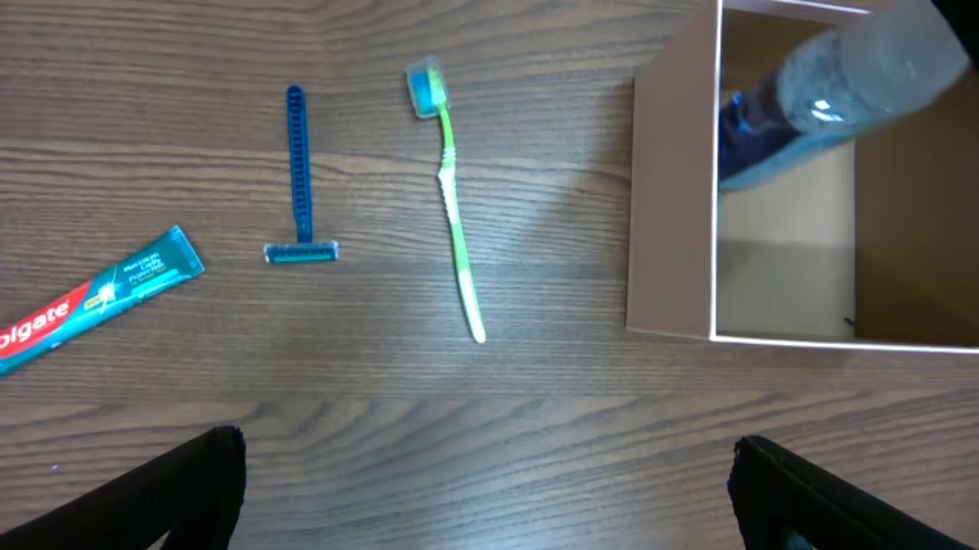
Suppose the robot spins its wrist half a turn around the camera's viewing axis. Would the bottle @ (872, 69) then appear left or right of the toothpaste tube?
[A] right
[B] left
B

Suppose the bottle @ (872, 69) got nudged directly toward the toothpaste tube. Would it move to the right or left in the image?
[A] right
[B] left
B

